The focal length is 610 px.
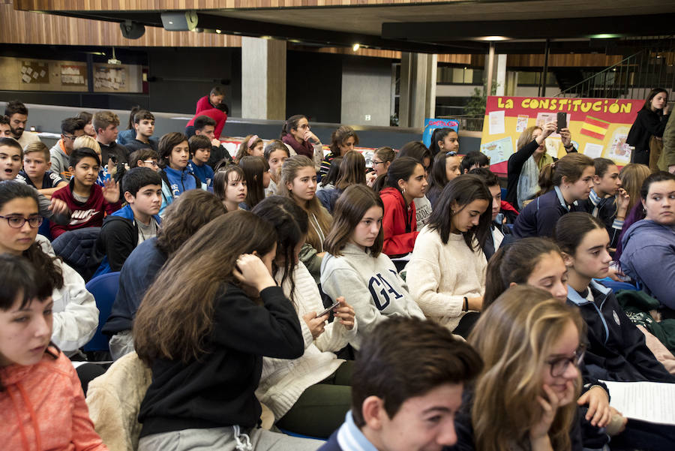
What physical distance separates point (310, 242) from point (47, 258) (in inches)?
64.7

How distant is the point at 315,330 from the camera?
232 cm

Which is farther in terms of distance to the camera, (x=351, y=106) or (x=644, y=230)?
(x=351, y=106)

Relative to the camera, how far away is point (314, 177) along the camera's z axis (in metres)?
4.05

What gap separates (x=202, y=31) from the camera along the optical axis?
27.5 ft

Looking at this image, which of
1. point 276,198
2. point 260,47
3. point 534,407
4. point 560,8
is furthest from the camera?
point 260,47

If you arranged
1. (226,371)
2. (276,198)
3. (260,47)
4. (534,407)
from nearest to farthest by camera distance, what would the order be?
(534,407) < (226,371) < (276,198) < (260,47)

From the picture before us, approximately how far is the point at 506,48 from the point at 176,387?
1187 centimetres

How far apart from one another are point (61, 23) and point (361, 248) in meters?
13.4

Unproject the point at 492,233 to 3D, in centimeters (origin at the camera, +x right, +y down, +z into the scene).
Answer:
(99, 5, 394)

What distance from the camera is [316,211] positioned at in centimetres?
408

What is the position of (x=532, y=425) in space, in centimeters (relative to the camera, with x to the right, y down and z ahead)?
(48, 49, 152)

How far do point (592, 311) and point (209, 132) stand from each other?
17.9ft

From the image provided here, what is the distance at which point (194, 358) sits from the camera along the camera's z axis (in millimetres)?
1787

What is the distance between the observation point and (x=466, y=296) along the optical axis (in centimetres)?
310

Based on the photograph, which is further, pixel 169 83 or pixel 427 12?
pixel 169 83

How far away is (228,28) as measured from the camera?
8375 millimetres

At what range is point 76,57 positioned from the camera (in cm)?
1736

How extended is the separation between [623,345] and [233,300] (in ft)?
5.63

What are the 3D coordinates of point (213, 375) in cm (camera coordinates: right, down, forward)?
(-36, 43, 176)

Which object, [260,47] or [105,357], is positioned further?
[260,47]

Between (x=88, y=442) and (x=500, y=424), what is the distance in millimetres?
1065

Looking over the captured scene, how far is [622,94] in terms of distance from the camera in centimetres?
1215
